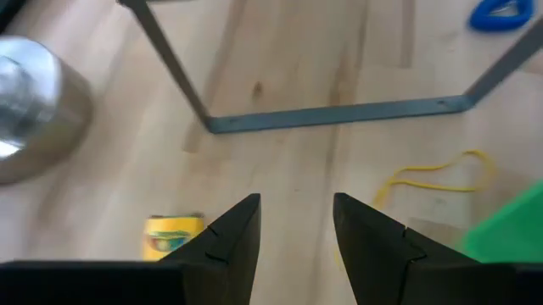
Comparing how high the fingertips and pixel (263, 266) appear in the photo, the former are higher.
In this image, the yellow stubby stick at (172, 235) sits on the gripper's left.
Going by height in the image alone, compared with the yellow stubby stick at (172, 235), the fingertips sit higher.
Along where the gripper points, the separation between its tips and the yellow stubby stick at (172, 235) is 61 mm.
